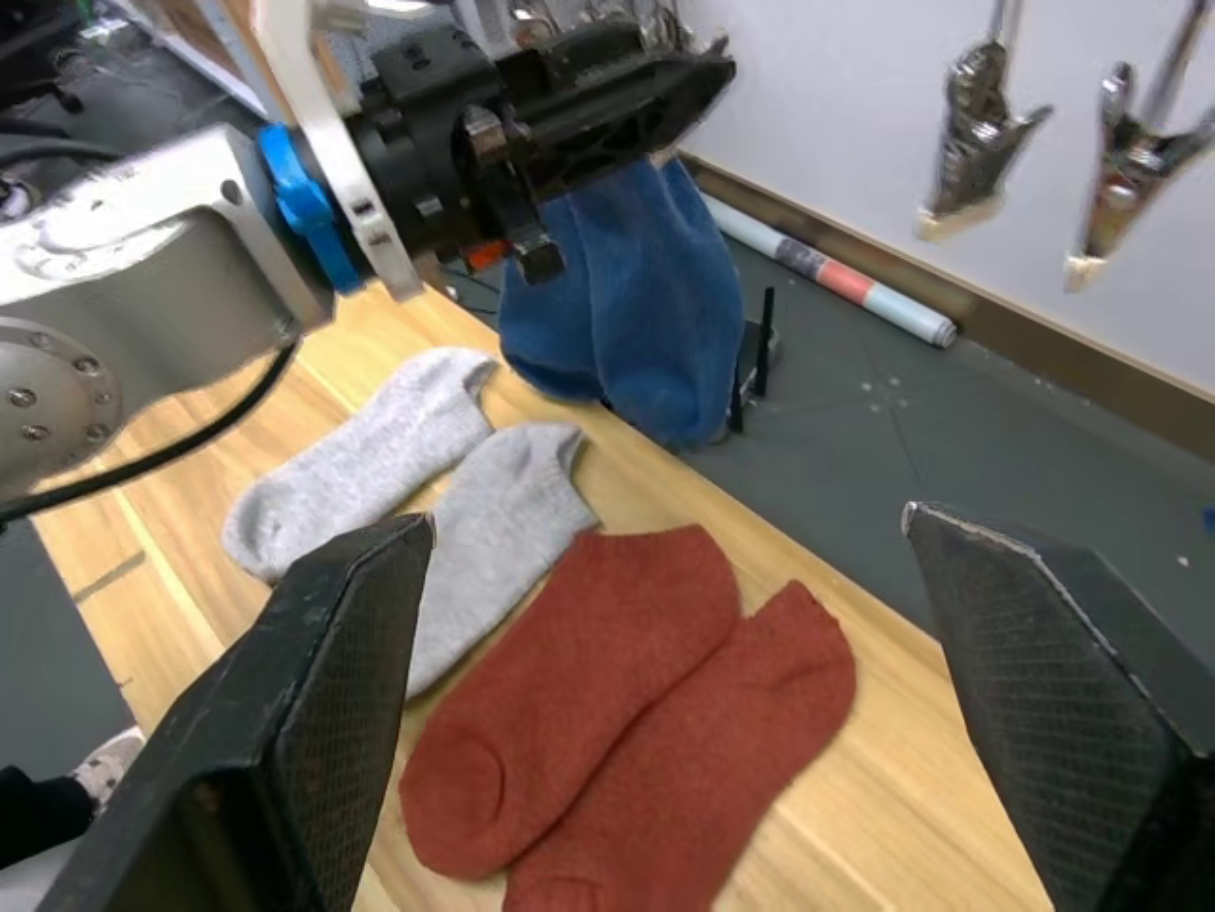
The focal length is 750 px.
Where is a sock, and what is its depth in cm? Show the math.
Location: (631, 612)
Edges: (412, 844), (704, 532)
Apparent span = sqrt((704 - 412)^2 + (844 - 532)^2) = 427 px
True span: about 19.0 cm
Distance = focal length * true span / apparent span = 750 * 19.0 / 427 = 33.4 cm
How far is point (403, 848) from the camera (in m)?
0.32
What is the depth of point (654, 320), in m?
0.35
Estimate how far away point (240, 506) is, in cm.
41.6
